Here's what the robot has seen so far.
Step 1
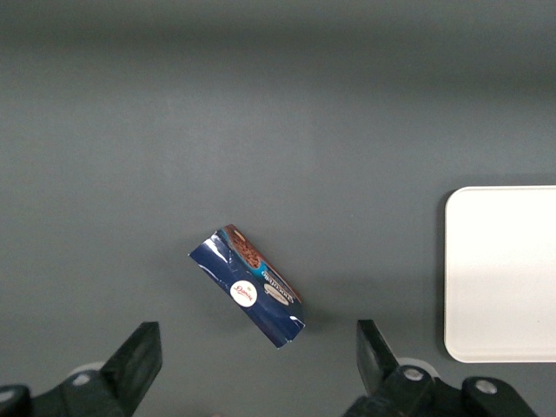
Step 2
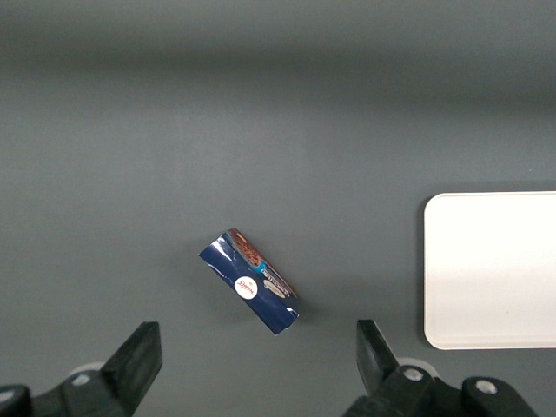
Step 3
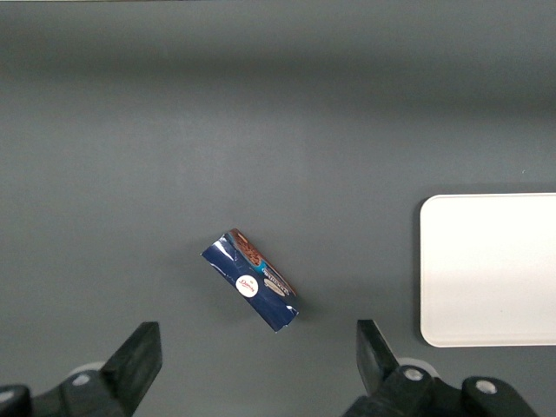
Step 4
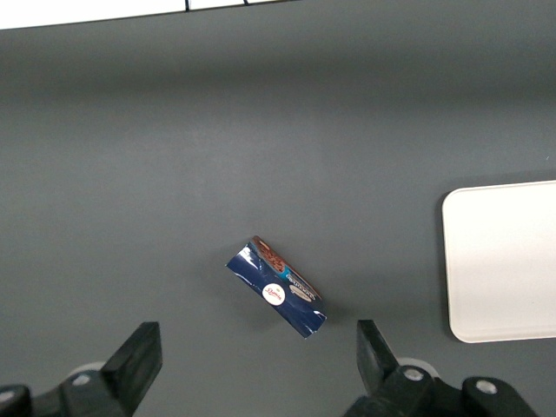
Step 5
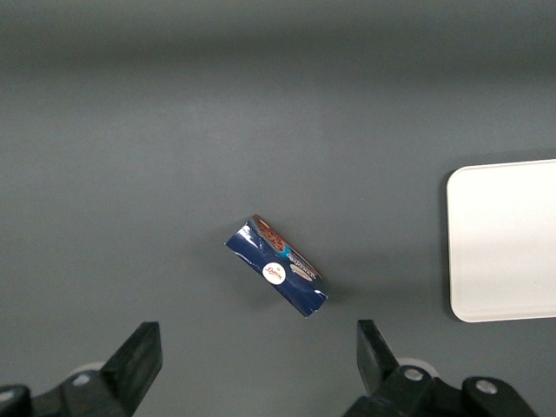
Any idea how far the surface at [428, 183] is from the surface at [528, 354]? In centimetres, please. 33.8
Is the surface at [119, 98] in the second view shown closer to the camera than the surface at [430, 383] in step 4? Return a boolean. False
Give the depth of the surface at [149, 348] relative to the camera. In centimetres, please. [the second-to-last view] 13.7
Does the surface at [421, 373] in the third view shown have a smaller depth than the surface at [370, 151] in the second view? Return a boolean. True
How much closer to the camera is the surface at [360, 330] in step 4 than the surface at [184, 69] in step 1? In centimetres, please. 33.6
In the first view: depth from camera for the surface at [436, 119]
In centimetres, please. 47.7
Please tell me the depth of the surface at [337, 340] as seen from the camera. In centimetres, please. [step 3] 57.3
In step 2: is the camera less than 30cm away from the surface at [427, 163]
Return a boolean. False
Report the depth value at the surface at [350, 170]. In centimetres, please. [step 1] 48.3
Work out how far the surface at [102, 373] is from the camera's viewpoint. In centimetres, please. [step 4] 11.1
